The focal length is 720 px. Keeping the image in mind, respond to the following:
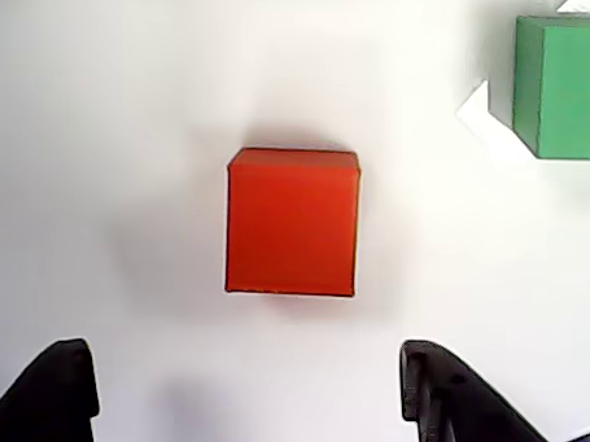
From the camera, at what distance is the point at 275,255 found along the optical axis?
0.13m

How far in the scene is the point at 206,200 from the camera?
14.3 centimetres

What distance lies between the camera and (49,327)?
0.15m

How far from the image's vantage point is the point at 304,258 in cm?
12.7

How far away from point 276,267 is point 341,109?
3.4 centimetres

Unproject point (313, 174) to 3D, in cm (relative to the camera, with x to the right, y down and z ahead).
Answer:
(0.3, -0.8, 12.5)

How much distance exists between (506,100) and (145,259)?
81 millimetres

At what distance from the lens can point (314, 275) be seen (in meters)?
0.13

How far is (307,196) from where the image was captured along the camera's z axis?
0.412 feet

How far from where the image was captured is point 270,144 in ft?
0.46

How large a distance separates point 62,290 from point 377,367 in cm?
7.0

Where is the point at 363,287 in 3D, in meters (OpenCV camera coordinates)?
(0.014, 0.014, 0.147)

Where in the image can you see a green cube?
[589, 86]

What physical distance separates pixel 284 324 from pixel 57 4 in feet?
0.27

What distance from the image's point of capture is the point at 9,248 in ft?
0.47
